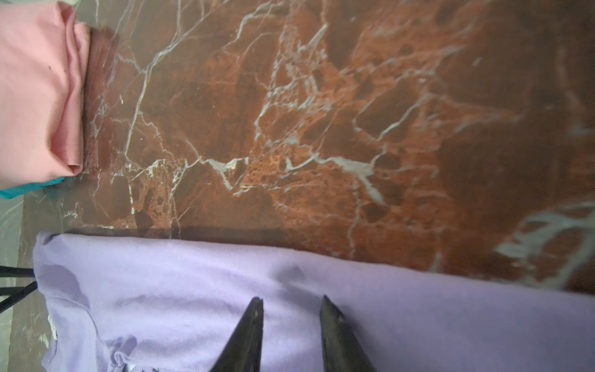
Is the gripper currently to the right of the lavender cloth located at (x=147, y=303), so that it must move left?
yes

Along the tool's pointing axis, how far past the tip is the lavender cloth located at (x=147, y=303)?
5.1 cm

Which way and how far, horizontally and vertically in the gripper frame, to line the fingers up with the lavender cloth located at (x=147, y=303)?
left: 11.3 cm, down: 6.6 cm

